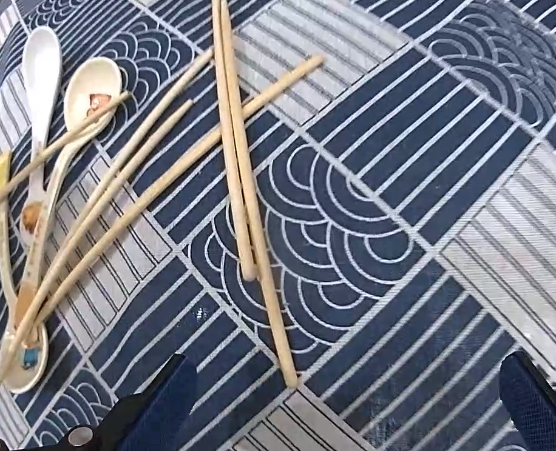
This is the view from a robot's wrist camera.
Which one's nearer, the spot at (85, 413) or the spot at (95, 434)? -> the spot at (95, 434)
how far is the spot at (165, 162) from the spot at (342, 133) in real life
Answer in cm. No need to be exact. -> about 8cm
Depth of the spot at (447, 215) from the viewer, in cm? No need to be exact. -> about 14cm
